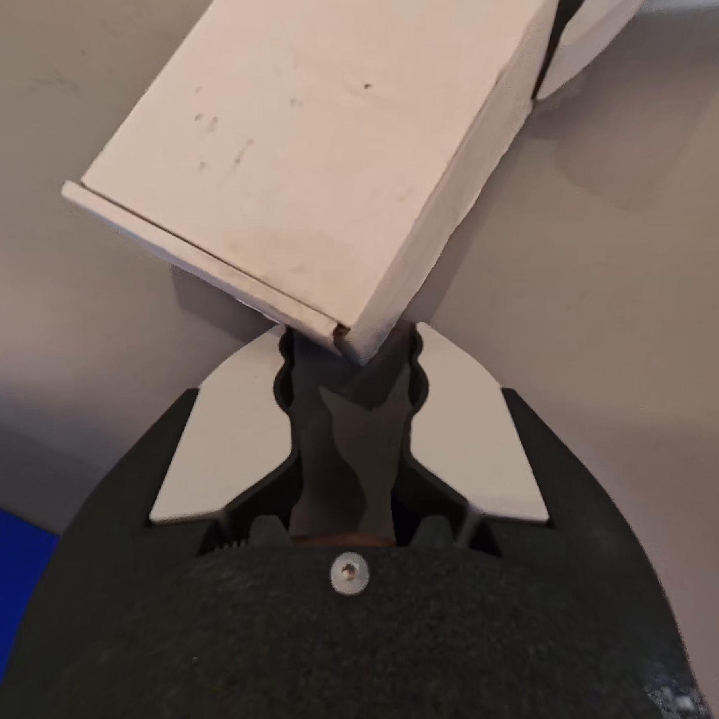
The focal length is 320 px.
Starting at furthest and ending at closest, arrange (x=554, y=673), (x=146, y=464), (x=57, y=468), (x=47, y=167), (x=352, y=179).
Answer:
(x=47, y=167) → (x=57, y=468) → (x=352, y=179) → (x=146, y=464) → (x=554, y=673)

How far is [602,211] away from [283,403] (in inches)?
6.59

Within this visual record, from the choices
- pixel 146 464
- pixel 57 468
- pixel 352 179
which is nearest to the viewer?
pixel 146 464

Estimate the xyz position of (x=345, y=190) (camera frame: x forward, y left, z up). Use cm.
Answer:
(9.7, 0.4, 5.2)

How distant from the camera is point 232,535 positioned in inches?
2.53

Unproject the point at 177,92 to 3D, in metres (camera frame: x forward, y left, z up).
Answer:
(0.104, 0.061, 0.090)

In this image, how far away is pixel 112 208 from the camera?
0.325 ft

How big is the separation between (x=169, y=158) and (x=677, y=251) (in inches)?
8.25

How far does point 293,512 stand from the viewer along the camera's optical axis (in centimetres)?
13.7

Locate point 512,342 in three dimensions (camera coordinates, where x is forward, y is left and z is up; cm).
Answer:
(14.3, -6.8, 0.8)

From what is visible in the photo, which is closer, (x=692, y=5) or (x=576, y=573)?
(x=576, y=573)

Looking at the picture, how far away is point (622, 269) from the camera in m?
0.145

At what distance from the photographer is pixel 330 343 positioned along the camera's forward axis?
0.322 ft

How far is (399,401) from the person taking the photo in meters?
0.142

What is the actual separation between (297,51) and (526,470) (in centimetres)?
14.3

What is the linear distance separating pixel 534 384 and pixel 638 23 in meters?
0.195

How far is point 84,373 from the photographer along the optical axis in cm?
14.9

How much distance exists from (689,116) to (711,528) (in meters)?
0.185

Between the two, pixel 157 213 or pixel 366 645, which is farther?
pixel 157 213

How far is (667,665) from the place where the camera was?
1.78 inches

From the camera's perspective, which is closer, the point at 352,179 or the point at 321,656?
the point at 321,656

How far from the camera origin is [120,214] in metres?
0.099

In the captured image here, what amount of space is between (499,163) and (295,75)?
103 millimetres
